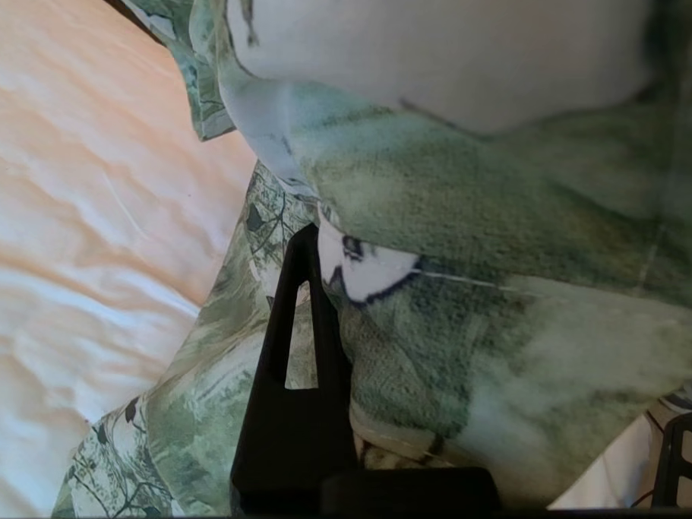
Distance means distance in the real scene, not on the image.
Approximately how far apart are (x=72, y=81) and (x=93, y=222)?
0.191 meters

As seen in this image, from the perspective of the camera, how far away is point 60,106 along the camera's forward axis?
49.3 centimetres

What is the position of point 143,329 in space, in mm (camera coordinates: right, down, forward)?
(-175, 60, 408)

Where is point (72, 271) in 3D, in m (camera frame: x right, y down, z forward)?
(-0.242, 0.011, 0.410)

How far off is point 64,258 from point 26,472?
17.7cm

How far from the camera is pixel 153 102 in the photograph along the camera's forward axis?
536 millimetres

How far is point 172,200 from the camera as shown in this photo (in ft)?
1.567

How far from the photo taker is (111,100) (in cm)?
51.8

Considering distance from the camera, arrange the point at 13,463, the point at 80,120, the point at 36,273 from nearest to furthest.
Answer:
the point at 13,463
the point at 36,273
the point at 80,120

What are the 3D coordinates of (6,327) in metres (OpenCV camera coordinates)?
(-0.275, 0.055, 0.368)

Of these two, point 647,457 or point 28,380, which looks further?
point 647,457

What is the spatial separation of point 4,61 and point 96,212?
22.8 cm

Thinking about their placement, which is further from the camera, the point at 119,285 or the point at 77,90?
the point at 77,90

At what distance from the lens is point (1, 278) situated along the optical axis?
0.386 m

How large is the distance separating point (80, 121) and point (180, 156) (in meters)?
0.111

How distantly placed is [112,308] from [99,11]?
1.371ft

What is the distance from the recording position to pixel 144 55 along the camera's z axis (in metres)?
0.573

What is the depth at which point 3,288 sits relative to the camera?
1.253 ft

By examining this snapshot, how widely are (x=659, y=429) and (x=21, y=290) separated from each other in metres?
0.641

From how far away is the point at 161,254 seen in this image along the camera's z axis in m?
0.445

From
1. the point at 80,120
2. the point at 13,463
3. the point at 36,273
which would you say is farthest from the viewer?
the point at 80,120

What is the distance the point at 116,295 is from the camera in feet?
1.354
